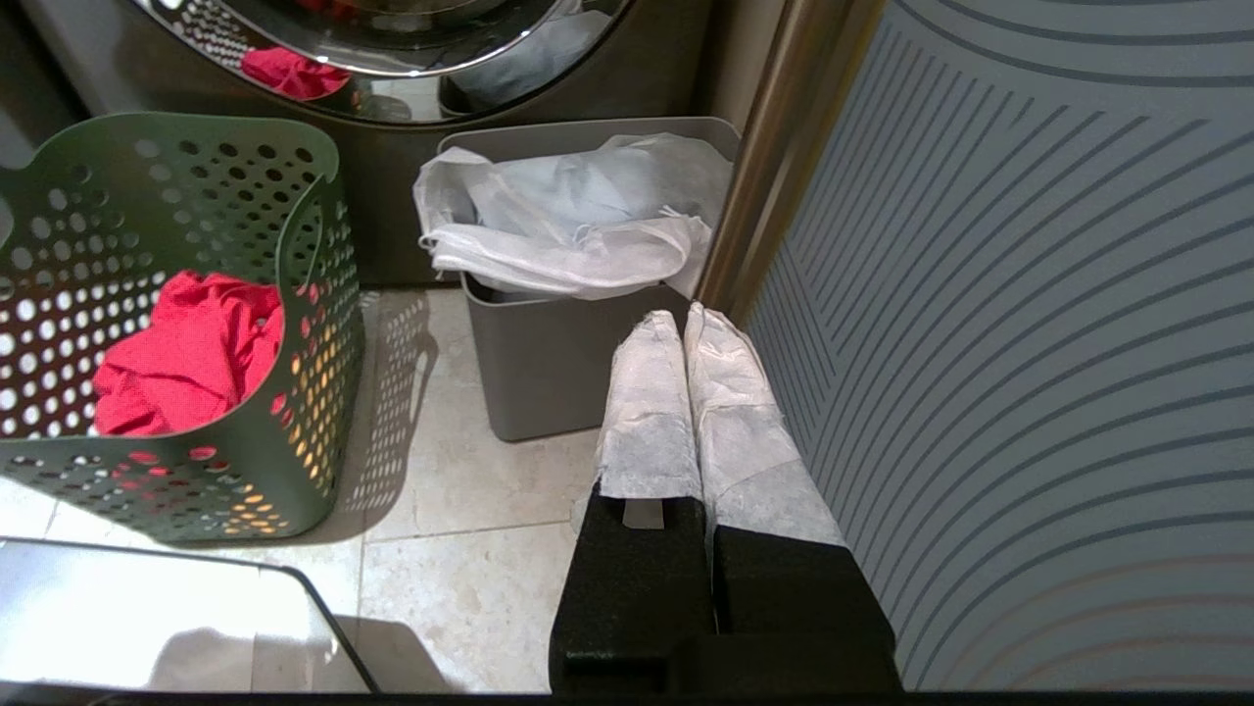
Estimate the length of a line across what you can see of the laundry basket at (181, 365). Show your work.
Real size ≈ 44.8 cm
Endpoints: (181, 115), (181, 542)
Size in pixels = 542 - 115 = 427 px
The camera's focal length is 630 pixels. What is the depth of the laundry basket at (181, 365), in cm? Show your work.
Distance = focal length × real size / size in pixels = 630 × 44.8 / 427 = 66.1 cm
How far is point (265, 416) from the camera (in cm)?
51.7
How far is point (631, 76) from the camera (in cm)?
72.5
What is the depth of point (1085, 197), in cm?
22.8
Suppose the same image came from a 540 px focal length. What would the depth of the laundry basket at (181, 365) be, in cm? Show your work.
Distance = focal length × real size / size in pixels = 540 × 44.8 / 427 = 56.7 cm
